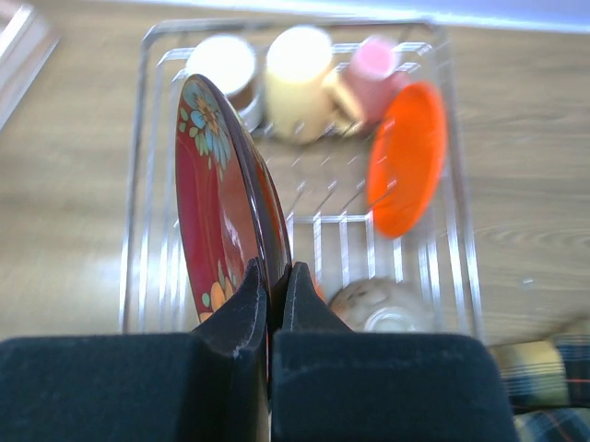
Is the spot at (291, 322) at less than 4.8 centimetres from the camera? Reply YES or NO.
NO
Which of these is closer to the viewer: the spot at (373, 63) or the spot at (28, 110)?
the spot at (373, 63)
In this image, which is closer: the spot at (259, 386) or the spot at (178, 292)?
the spot at (259, 386)
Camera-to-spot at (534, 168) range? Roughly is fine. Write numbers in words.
forty-five centimetres
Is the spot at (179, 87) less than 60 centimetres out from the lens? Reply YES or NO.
YES
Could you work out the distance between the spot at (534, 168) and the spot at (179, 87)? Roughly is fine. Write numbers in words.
forty-seven centimetres
